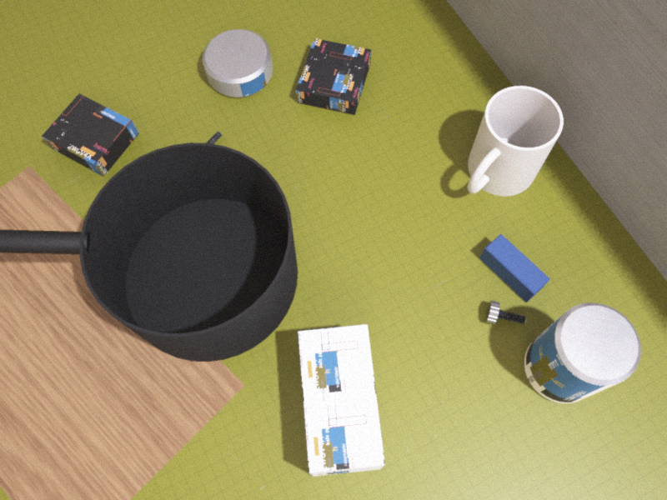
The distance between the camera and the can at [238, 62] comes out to 75.1 centimeters.
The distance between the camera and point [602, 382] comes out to 52.0 centimeters.
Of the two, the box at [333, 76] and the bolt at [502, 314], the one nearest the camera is the bolt.
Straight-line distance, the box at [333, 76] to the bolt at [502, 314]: 35.0 centimeters.
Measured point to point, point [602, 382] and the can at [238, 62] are 54.0 centimeters apart.
